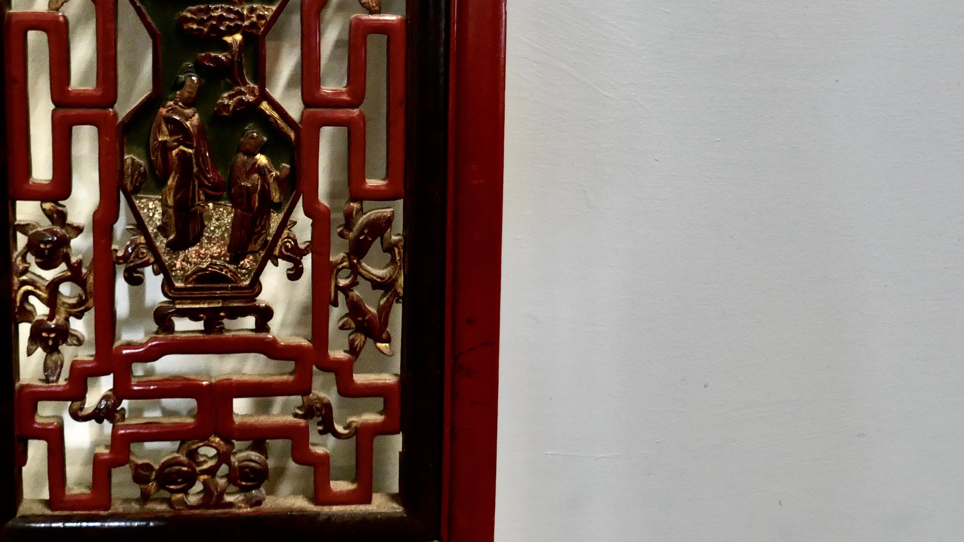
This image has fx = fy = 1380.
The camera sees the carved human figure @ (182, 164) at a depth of 0.722m.
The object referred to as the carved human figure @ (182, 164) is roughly 0.094m long.
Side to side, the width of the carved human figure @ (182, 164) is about 0.032m.
